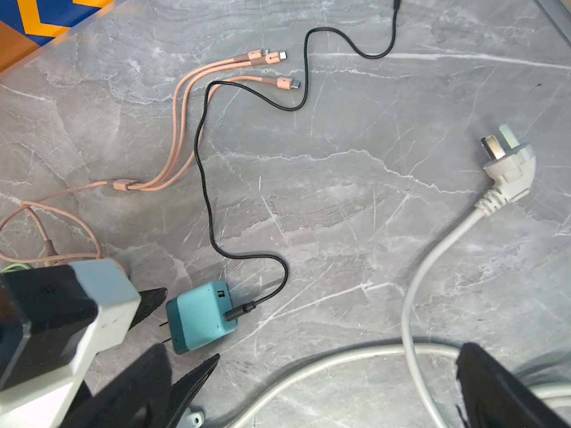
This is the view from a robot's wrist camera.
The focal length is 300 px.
(1) Give the lateral move that would center the gripper on the teal adapter seen at (197, 310). In meters, please.
Solution: left 0.094 m
(2) What forward advance puts the fingertips level with the teal adapter seen at (197, 310)? In meters, please.
Solution: 0.110 m
